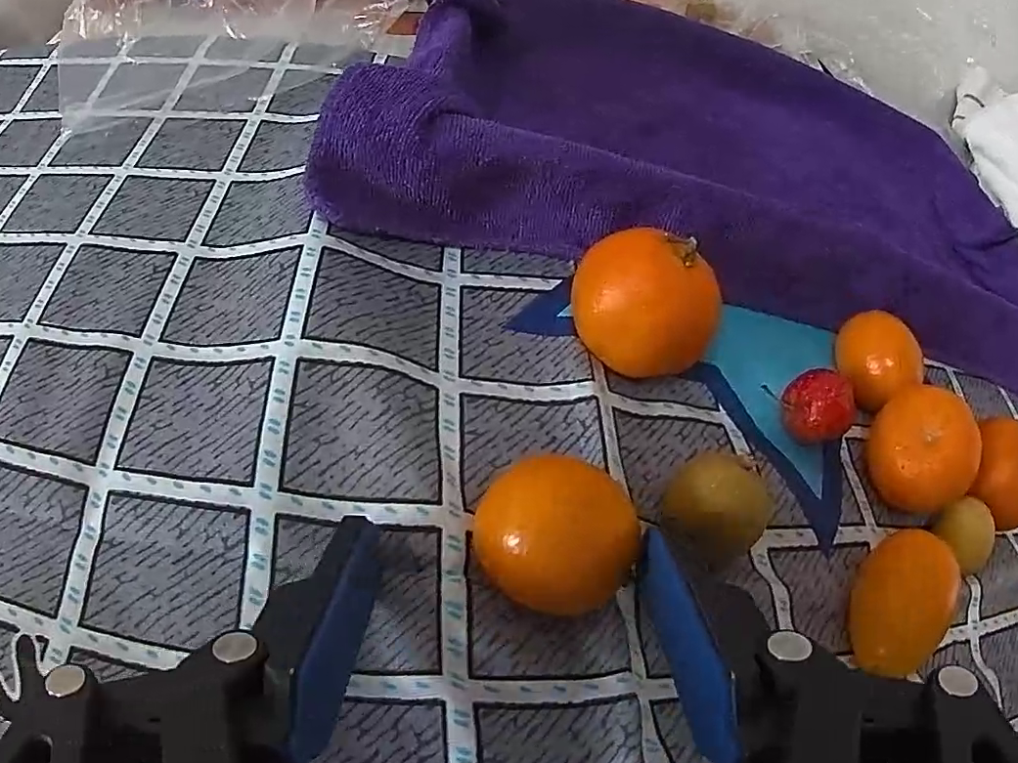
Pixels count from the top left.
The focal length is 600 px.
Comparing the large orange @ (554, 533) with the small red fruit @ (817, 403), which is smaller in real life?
the small red fruit
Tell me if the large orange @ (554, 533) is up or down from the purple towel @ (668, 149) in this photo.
down
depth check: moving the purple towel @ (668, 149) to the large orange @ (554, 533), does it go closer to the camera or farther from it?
closer
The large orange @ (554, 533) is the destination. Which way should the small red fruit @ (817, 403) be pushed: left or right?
left
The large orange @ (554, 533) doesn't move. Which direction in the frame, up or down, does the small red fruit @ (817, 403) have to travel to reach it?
down
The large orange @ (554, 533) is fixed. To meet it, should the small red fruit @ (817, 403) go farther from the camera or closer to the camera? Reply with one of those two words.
closer
